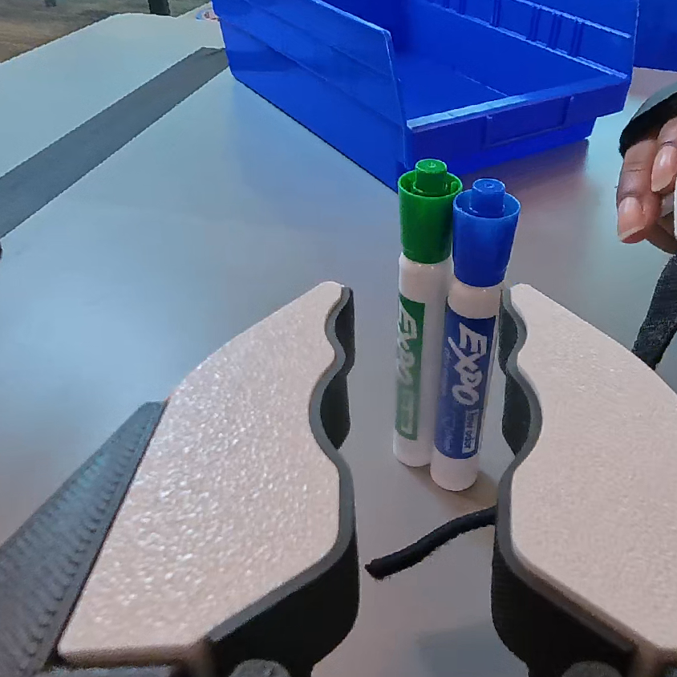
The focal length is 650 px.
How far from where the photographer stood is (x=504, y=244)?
6.82 inches

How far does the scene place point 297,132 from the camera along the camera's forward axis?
50.1 centimetres

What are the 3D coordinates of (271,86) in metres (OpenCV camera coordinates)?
(-0.048, -0.203, 0.531)

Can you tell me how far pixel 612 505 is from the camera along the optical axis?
0.074m

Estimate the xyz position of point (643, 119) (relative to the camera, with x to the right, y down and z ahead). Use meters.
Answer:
(0.118, -0.084, 0.231)

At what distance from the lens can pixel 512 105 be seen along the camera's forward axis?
40.4 cm

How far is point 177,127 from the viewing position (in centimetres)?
51.0

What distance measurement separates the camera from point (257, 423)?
0.093 m

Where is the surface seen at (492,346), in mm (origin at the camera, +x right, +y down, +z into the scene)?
(50, 3, 199)

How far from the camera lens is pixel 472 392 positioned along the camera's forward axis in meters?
0.209

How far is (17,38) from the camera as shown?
3189 millimetres

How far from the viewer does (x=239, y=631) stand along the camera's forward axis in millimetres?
67
